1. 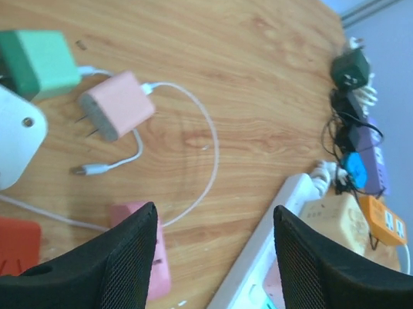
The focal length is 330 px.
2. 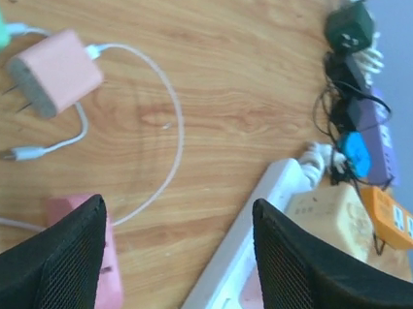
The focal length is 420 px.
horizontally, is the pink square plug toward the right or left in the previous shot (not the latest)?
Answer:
left
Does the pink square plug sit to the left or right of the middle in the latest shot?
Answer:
left
